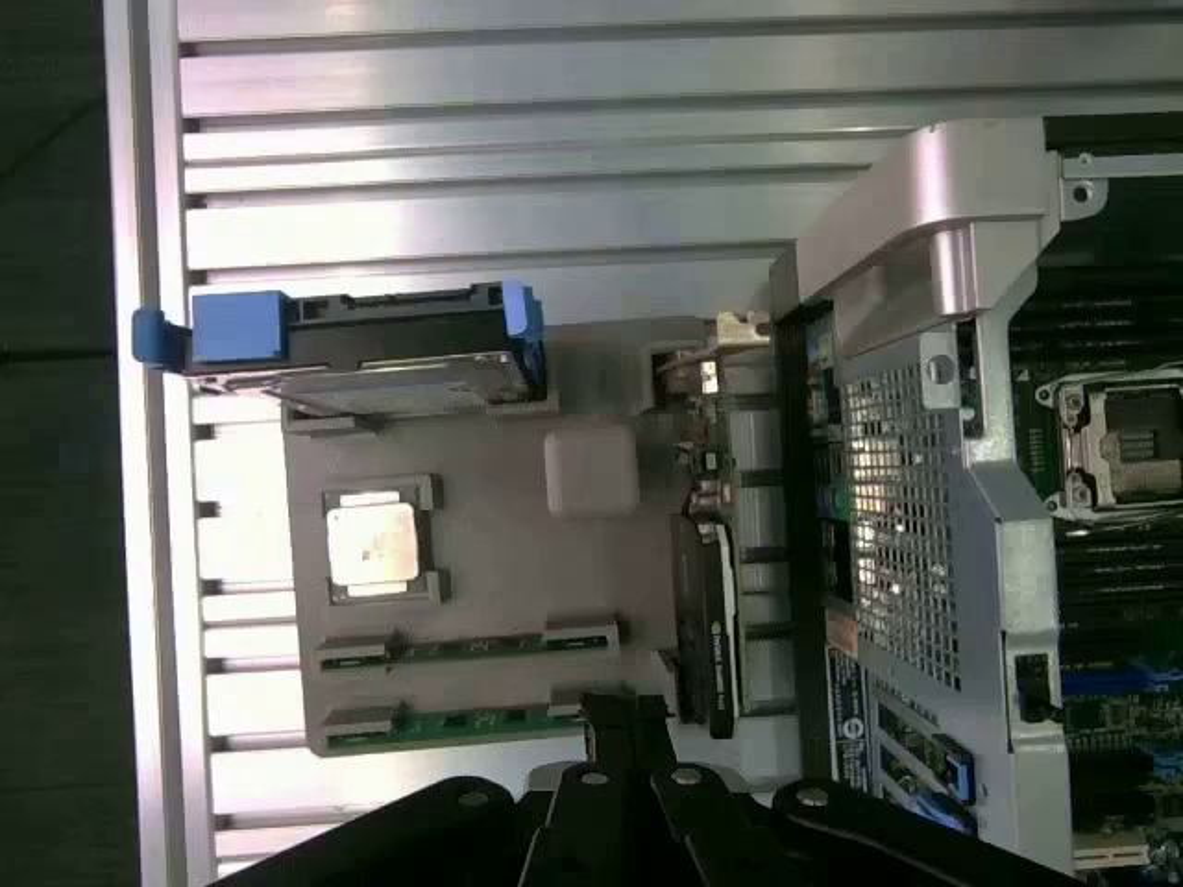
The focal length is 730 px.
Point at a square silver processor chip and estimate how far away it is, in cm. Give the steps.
Pixel: (372, 534)
Edges: (369, 495), (376, 594)
Size in the image = √((376 − 369)² + (594 − 495)²) = 99 px
Actual size ≈ 4.8 cm
Distance from the camera = focal length × actual size ÷ size in the image = 730 × 4.8 ÷ 99 = 35.4 cm
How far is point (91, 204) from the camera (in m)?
1.230
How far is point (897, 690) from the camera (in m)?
0.290
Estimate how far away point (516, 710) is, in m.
0.358
